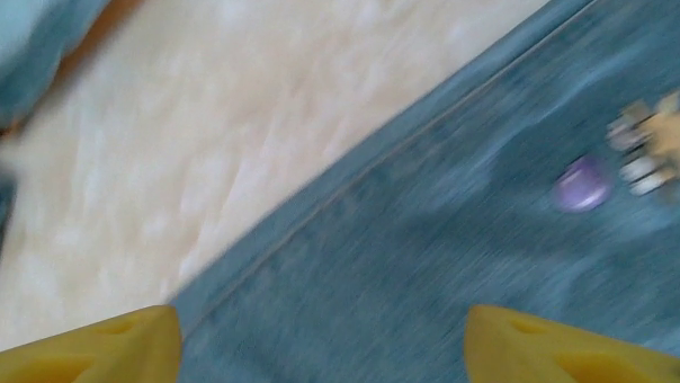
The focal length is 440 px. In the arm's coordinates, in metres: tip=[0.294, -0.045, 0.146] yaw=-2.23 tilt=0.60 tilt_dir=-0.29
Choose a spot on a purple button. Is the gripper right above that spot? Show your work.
Purple button: pixel (581, 184)
Going straight down, the gripper lands at: (386, 257)
Error right in the picture ≈ 0.093 m
Error up in the picture ≈ 0.035 m
Picture right, in the arm's axes = (cos(yaw), sin(yaw)) = (cos(-2.23), sin(-2.23)) = (-0.612, -0.790)
Picture up, in the arm's axes = (-sin(yaw), cos(yaw)) = (0.790, -0.612)
Move = error right × picture right + error up × picture up = 0.093 × (-0.612, -0.790) + 0.035 × (0.790, -0.612) = (-0.029, -0.095) m
Target = tip + move = (0.294, -0.045) + (-0.029, -0.095) = (0.265, -0.140) m
Length of the move = √((-0.029)² + (-0.095)²) = 0.099 m
Lined up (within 0.02 m)? 0.099 ≥ 0.02, so no
